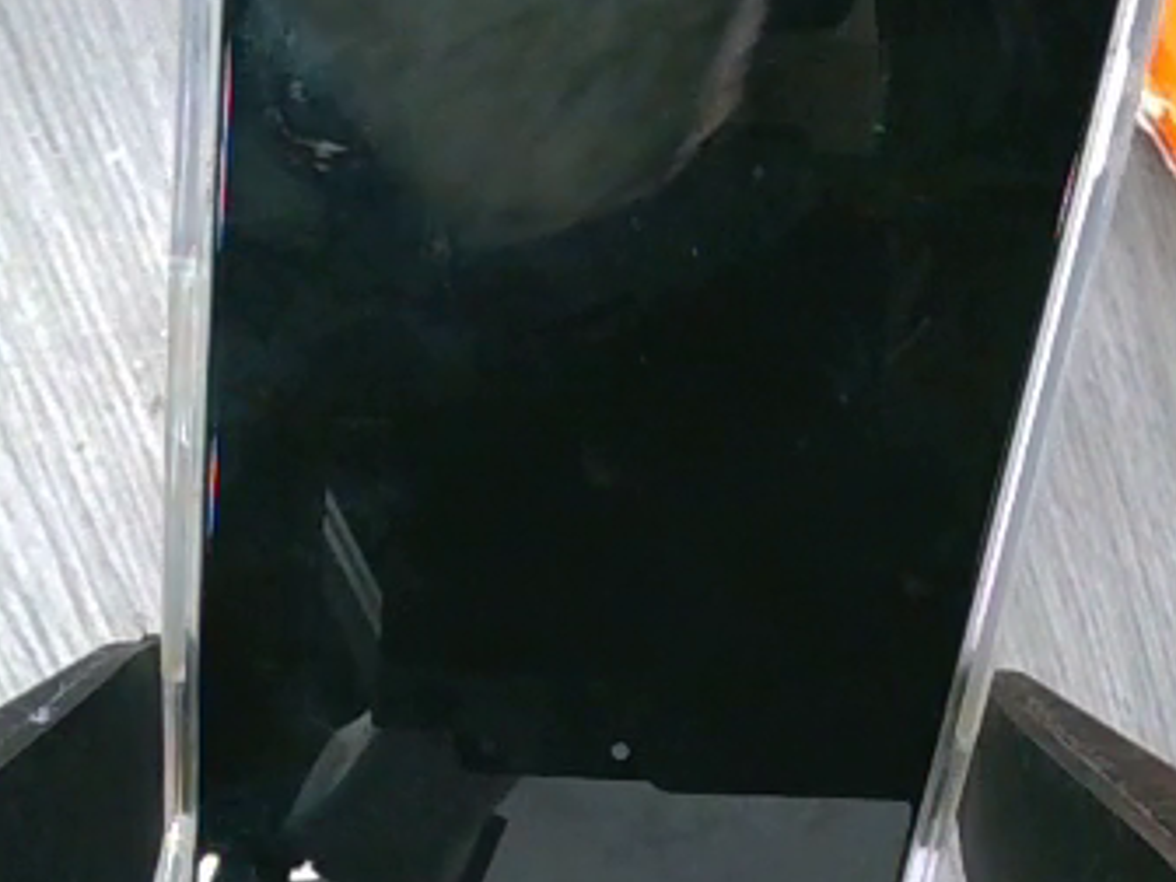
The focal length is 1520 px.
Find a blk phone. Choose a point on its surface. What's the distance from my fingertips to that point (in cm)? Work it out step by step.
Where the fingertips would meet: at (562, 687), depth ≈ 14.9 cm
Blk phone: at (600, 474), depth ≈ 12.9 cm
Ahead = object depth − fingertip depth = 12.9 − 14.9 = -2.0 cm
Right of the fingertips ≈ 0.4 cm
Down from the fingertips ≈ -2.0 cm
Total distance = √(ahead² + right² + down²) = √((-2.0)² + 0.4² + (-2.0)²) = 2.9 cm
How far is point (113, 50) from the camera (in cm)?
28.8
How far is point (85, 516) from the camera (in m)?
0.302
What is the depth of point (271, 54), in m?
0.118
